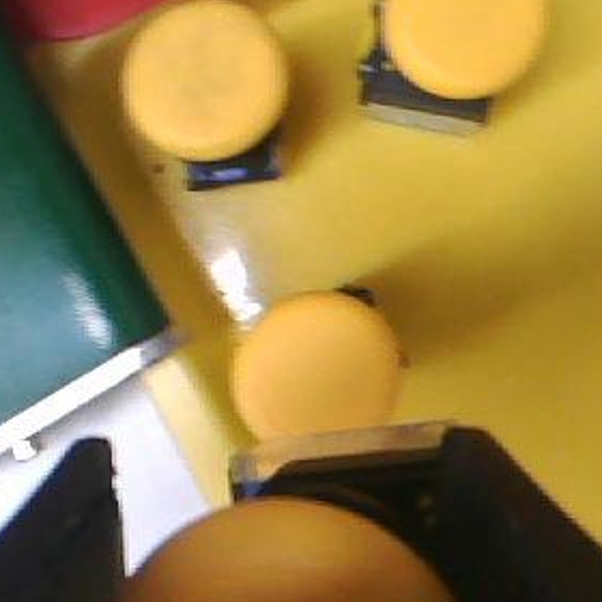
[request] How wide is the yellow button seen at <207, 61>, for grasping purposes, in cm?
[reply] 3.8 centimetres
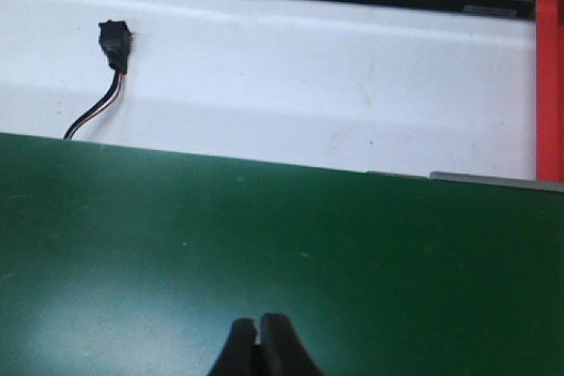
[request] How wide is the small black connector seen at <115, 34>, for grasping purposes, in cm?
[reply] 2.1 centimetres
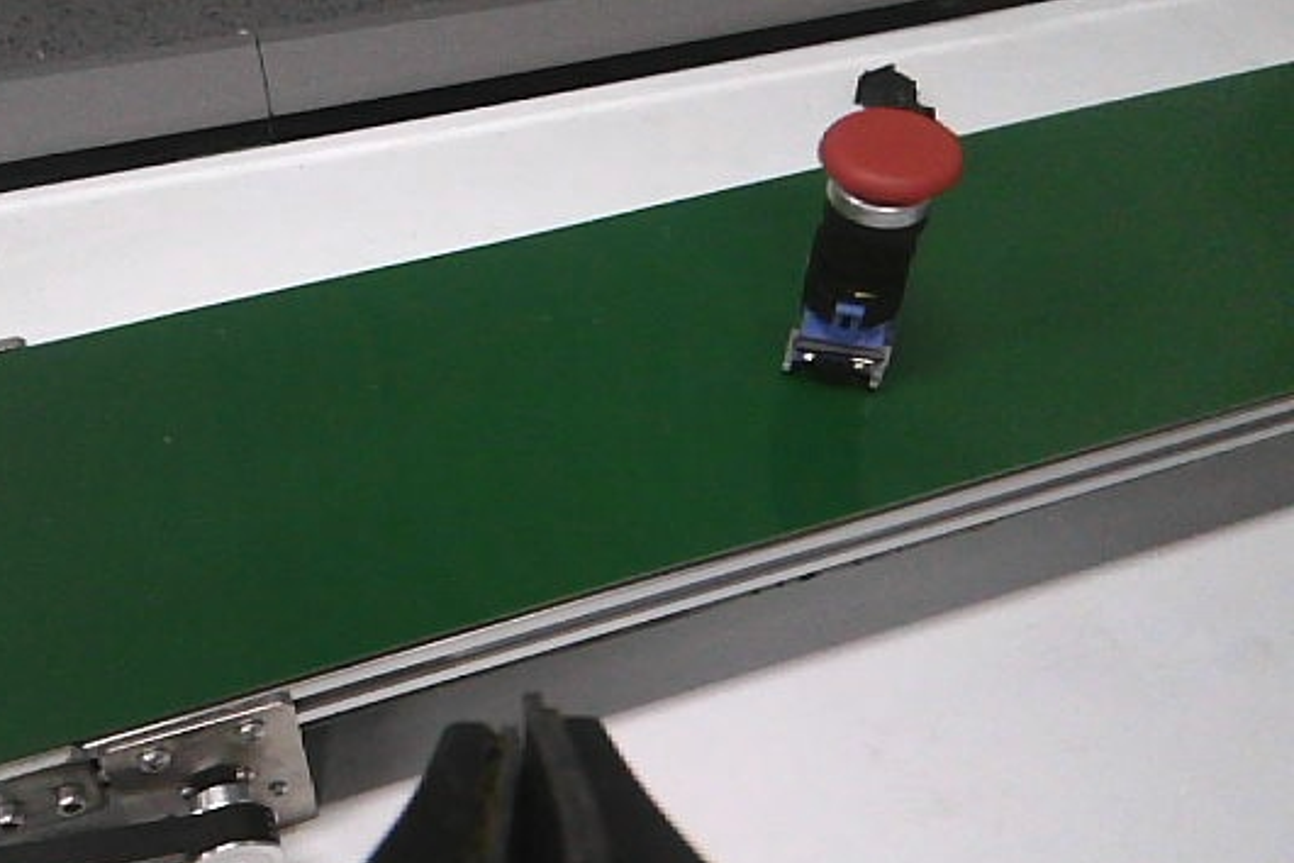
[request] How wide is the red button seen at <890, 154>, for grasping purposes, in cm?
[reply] 3.6 centimetres
